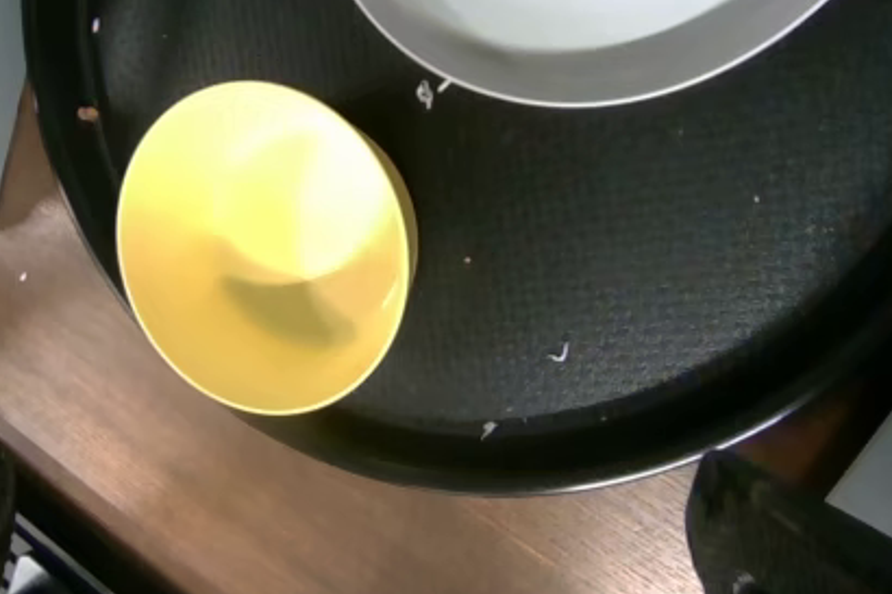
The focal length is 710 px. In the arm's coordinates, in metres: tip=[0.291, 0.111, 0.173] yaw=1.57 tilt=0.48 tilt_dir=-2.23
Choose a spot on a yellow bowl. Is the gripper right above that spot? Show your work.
Yellow bowl: pixel (268, 216)
Where the gripper would land: (537, 255)
Gap right in the image ≈ -0.110 m
Gap up in the image ≈ 0.009 m
Image right, in the arm's axes = (cos(yaw), sin(yaw)) = (cos(1.57), sin(1.57)) = (0.001, 1.000)
Image up, in the arm's axes = (-sin(yaw), cos(yaw)) = (-1.000, 0.001)
Move = gap right × image right + gap up × image up = -0.110 × (0.001, 1.000) + 0.009 × (-1.000, 0.001) = (-0.009, -0.110) m
Target = tip + move = (0.291, 0.111) + (-0.009, -0.110) = (0.282, 0.001) m
Length of the move = √((-0.009)² + (-0.110)²) = 0.110 m
Lined up (within 0.02 m)? 0.110 ≥ 0.02, so no
